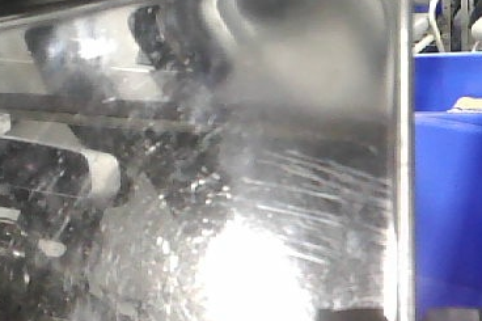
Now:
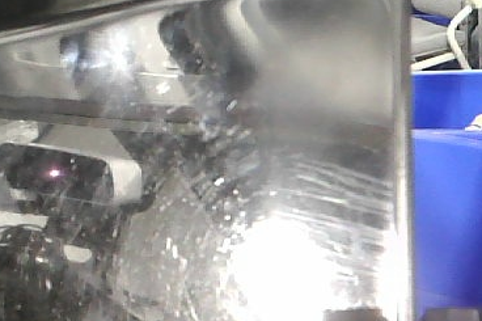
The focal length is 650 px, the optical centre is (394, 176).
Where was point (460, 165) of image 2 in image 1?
[441, 147]
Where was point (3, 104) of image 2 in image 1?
out of view
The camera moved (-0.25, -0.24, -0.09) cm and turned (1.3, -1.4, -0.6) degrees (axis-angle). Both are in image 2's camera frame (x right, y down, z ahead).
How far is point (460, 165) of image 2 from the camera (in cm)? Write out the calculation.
Same point in image 1: (441, 147)
Lens distortion: small
Corrected for the turn = (441, 147) rotated by (-1.3, 1.4, 0.6) degrees = (457, 162)
Disparity in x = 457 - 460 = -3 px, too small to triangulate
Depth by eye: about 64.4 cm
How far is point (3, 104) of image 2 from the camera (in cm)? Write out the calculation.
Same point in image 1: out of view, so can't triangulate
Depth by eye: about 24.0 cm
